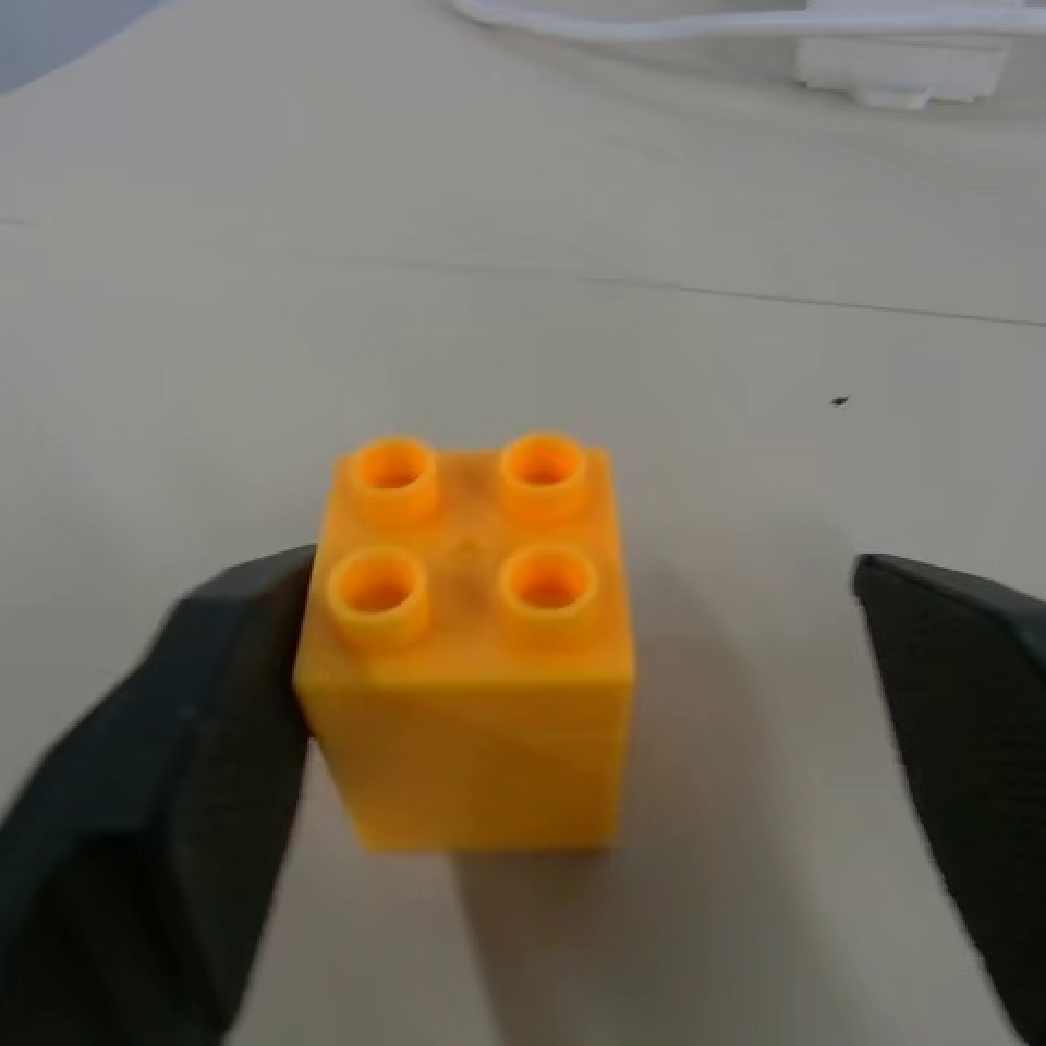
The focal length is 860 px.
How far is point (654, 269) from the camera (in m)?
0.192
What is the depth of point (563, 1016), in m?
0.088
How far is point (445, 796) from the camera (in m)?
0.092
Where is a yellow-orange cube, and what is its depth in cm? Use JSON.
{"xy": [471, 641], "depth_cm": 7.9}
